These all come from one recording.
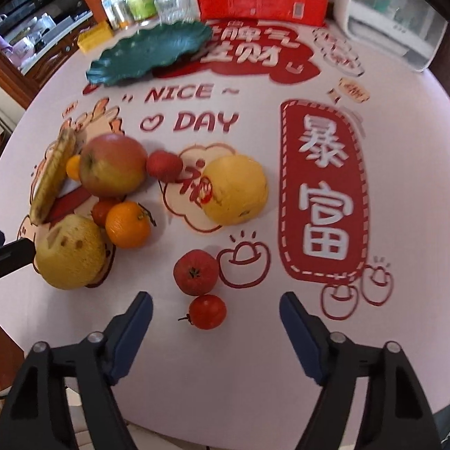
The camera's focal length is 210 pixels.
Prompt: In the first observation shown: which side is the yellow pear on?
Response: left

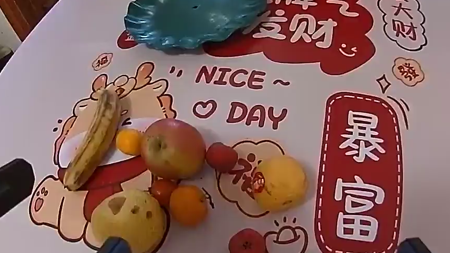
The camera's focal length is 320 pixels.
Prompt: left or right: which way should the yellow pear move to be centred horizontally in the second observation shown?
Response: right

